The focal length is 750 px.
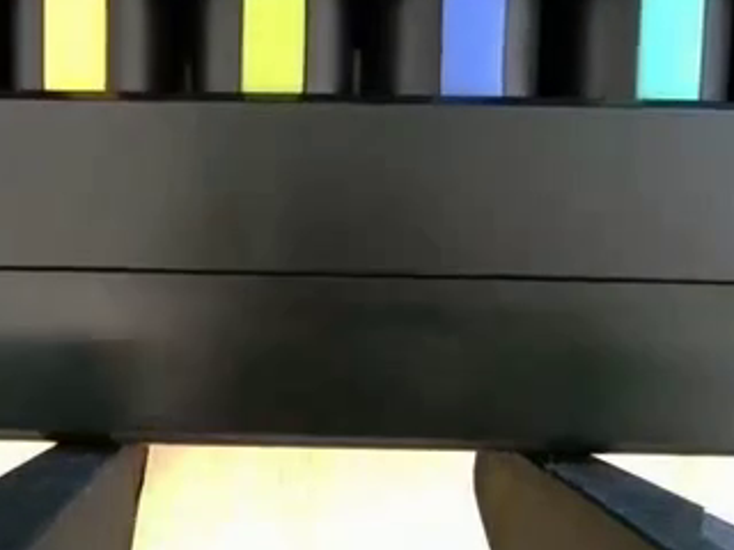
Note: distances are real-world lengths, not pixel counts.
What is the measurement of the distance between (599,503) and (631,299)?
2.8cm

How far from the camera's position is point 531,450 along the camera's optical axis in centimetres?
8.9

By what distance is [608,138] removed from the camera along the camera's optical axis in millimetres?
93

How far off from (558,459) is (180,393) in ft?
0.15

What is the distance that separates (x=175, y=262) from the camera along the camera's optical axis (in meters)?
0.09

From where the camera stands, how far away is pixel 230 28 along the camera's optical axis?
87 mm

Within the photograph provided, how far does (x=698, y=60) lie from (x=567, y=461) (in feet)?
0.16

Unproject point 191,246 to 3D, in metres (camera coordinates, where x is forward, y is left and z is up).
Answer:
(0.088, 0.021, 0.003)

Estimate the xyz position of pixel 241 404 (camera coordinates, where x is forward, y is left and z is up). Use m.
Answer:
(0.090, 0.016, -0.016)

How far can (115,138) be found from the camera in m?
0.09

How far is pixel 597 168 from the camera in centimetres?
9.4

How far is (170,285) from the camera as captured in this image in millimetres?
88

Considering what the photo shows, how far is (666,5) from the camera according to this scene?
95 mm

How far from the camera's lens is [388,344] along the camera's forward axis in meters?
0.09

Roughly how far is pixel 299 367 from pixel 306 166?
24mm

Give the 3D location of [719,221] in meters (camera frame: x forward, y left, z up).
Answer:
(0.097, -0.041, 0.006)

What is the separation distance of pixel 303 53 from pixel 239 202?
0.02m
